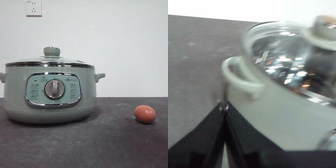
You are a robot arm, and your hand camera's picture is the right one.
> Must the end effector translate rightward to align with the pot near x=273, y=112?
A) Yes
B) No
A)
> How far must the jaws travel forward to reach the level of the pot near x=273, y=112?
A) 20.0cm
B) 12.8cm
B)
